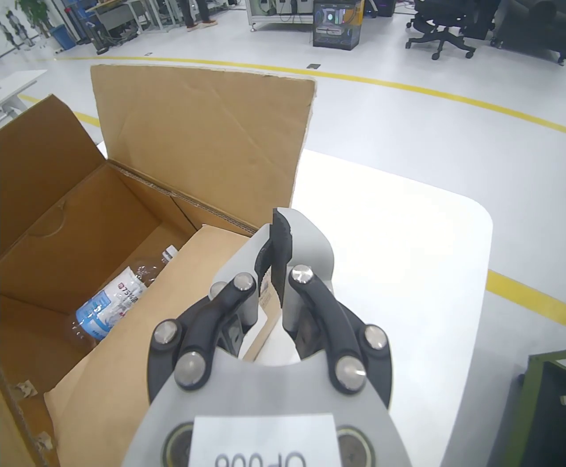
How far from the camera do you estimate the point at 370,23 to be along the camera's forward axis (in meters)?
2.562

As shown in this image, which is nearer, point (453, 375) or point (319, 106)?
point (453, 375)

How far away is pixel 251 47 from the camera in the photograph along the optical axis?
256.7cm

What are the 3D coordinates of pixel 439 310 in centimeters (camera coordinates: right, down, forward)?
(23.2, 11.1, 27.7)

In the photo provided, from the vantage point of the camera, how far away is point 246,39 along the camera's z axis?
9.091 ft

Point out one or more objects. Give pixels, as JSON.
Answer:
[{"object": "blue label", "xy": [105, 300]}]

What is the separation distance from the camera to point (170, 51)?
2.942 m

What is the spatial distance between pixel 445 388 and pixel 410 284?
129mm

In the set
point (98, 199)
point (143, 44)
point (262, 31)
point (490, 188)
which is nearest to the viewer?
point (98, 199)

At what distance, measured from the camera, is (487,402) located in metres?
0.652

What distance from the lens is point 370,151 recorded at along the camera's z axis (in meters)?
1.334

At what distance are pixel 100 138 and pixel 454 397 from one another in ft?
8.718

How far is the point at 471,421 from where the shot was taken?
638 millimetres

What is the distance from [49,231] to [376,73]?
8.145 feet

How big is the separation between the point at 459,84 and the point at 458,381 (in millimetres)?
2403

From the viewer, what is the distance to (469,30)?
1958 millimetres

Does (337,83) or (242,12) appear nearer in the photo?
(337,83)

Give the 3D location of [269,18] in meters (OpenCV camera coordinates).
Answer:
(-0.015, -2.909, 2.724)
